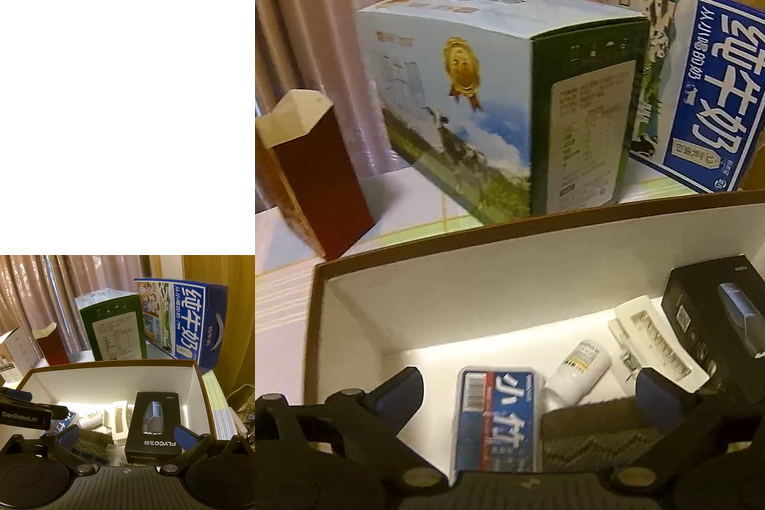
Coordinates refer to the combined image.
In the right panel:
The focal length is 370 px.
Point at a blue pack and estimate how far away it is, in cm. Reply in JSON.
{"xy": [498, 423], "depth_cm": 20.2}
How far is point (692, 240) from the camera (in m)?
0.23
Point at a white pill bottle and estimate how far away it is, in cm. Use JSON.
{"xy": [579, 369], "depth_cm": 22.7}
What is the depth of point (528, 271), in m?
0.21
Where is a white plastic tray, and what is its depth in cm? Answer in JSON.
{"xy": [658, 345], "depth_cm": 23.3}
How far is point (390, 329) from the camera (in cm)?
22.1
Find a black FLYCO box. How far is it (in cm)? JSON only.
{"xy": [737, 335], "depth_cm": 21.1}
